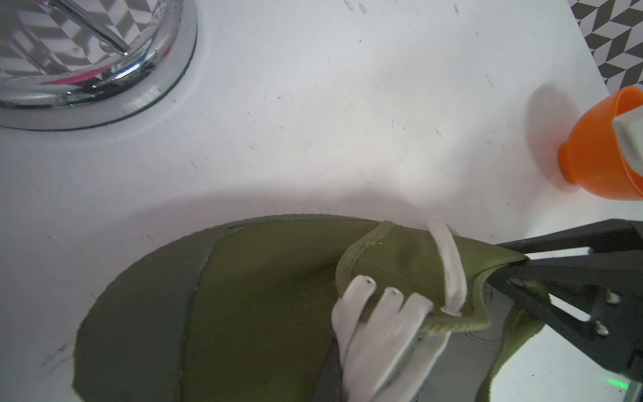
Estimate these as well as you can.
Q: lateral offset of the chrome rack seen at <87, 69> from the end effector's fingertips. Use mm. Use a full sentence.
Measured left/right from the fingertips, the chrome rack seen at <87, 69> sits 133 mm to the left.
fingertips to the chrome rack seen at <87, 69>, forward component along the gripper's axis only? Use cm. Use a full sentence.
The approach-axis offset between the TCP and the chrome rack seen at <87, 69> is 8 cm.
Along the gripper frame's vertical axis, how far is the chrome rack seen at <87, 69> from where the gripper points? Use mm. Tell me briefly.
Move 97 mm up.
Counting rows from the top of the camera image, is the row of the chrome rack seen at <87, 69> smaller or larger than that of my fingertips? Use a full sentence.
The row number is smaller for the chrome rack seen at <87, 69>.
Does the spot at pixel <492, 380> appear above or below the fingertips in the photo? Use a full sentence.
In the photo, the spot at pixel <492, 380> is below the fingertips.
